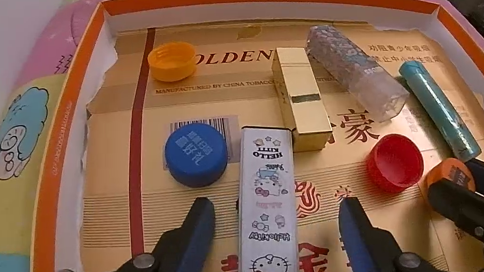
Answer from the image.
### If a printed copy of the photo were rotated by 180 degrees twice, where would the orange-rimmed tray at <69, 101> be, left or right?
left

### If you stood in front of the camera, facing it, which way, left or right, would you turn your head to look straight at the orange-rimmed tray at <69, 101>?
right

